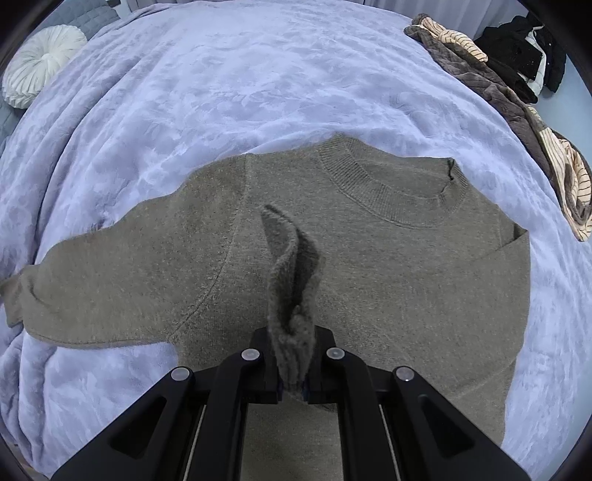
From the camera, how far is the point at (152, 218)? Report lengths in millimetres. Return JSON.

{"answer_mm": 199}

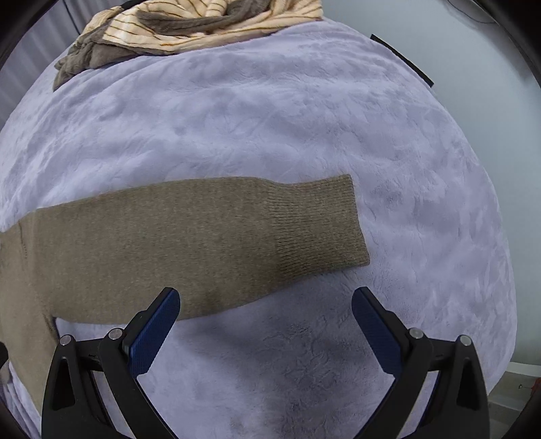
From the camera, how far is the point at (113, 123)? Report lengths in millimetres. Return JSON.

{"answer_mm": 167}

